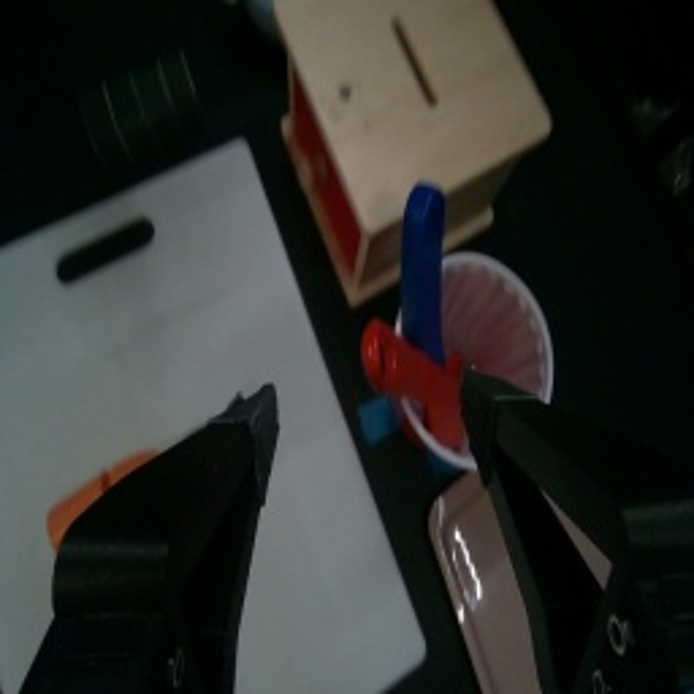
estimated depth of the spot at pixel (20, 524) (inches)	13.1
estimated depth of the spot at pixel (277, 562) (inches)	13.1
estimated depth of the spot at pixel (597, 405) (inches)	15.2
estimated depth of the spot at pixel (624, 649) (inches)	2.8
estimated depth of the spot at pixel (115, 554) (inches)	2.8
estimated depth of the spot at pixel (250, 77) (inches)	17.7
